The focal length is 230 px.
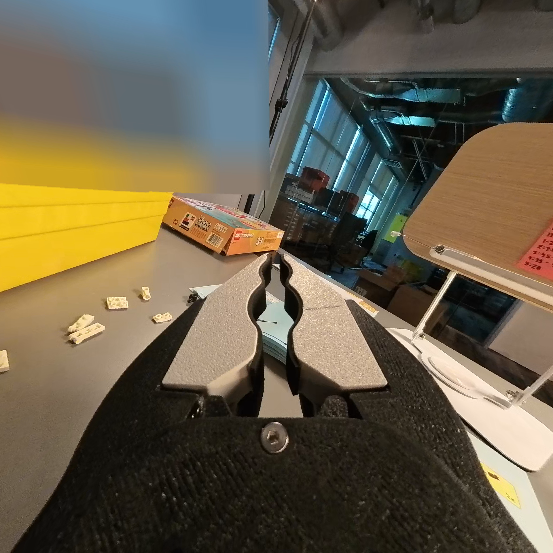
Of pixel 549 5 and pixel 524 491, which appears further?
pixel 549 5

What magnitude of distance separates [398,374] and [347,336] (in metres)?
0.018

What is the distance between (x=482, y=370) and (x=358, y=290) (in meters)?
2.796

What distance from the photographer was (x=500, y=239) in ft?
1.035

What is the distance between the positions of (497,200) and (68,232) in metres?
0.536

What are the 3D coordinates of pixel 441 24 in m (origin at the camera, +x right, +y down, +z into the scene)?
(1.555, -2.380, 2.188)

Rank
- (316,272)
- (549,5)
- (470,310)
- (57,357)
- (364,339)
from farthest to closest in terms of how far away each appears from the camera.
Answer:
(470,310) → (549,5) → (316,272) → (57,357) → (364,339)

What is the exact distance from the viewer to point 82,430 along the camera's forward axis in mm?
130

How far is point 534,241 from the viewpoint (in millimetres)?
294

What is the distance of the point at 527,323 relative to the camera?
2831 millimetres

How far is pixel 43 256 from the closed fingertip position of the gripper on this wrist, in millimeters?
228

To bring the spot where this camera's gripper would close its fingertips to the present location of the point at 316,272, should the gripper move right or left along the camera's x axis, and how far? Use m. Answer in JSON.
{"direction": "right", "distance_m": 0.109}

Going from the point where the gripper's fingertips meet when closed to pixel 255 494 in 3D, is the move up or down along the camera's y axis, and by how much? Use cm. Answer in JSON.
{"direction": "down", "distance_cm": 5.3}

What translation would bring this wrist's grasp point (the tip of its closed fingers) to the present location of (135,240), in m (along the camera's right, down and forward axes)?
(-0.217, -0.042, 0.204)

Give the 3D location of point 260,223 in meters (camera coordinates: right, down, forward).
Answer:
(-0.045, -0.149, 0.646)

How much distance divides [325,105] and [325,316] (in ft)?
17.189

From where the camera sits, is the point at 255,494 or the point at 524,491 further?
the point at 524,491

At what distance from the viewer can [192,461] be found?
4.7cm

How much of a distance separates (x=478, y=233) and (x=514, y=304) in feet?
12.308

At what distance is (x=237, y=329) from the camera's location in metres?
0.082

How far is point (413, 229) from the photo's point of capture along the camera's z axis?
39.0 centimetres

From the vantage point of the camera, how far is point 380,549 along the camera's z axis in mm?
37

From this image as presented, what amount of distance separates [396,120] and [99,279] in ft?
16.730

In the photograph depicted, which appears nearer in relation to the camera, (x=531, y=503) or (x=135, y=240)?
(x=531, y=503)

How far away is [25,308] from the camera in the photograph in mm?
190

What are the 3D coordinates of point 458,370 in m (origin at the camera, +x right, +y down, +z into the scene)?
(0.287, 0.148, 0.365)

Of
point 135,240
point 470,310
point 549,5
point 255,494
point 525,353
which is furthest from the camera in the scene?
point 470,310
